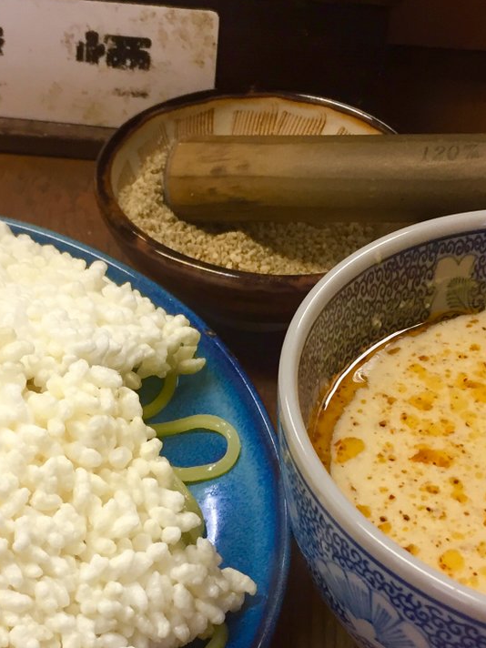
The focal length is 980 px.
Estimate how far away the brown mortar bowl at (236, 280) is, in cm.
36.4
